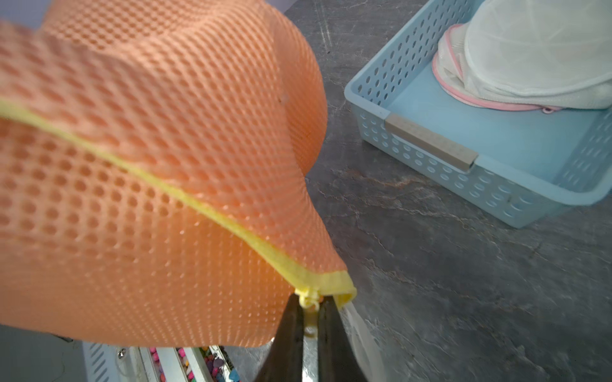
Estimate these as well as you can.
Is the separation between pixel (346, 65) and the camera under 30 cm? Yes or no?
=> no
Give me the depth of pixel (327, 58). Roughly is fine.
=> It's about 42 cm away.
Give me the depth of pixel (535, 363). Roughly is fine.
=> That's 17 cm.
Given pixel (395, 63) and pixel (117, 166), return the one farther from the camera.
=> Pixel (395, 63) is further away.
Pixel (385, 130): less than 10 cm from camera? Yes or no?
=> no
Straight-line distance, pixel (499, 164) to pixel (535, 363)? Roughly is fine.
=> Roughly 15 cm.
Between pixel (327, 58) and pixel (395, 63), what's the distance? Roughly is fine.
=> The distance is about 18 cm.
